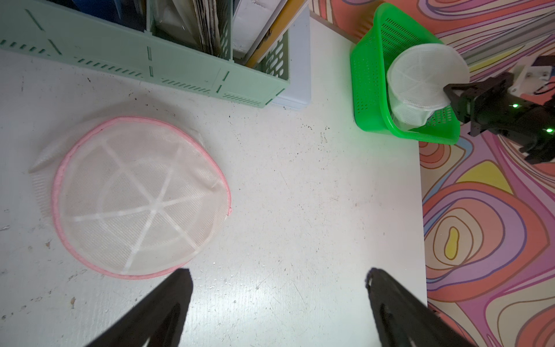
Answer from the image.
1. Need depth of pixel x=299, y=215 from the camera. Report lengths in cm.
The depth is 36.3 cm.
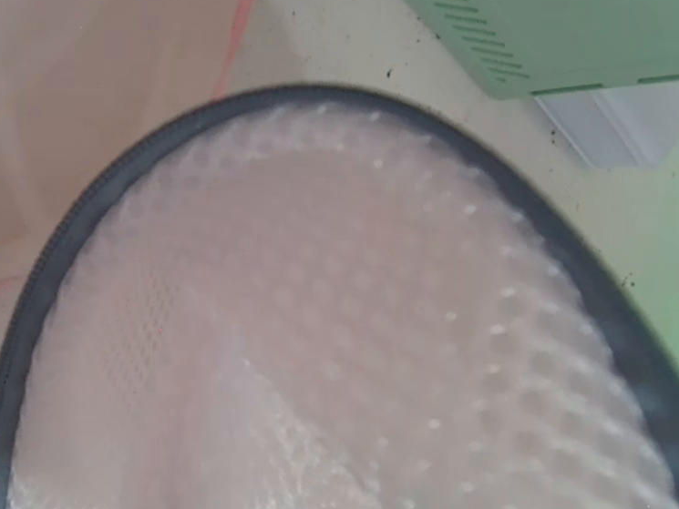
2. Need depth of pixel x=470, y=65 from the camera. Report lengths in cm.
The depth is 26.7 cm.
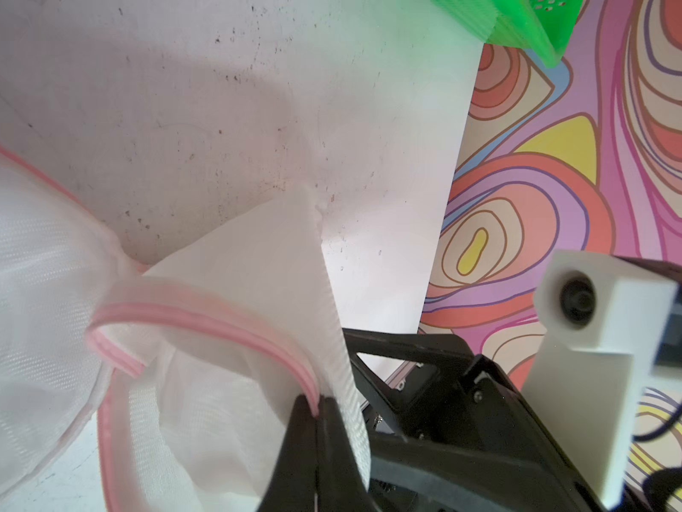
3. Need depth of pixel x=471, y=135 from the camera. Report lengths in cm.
The depth is 54.3 cm.
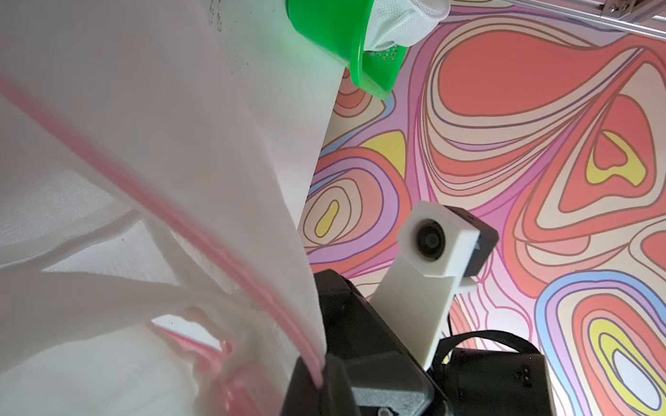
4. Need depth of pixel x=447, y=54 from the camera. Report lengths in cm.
The depth is 64.8 cm.
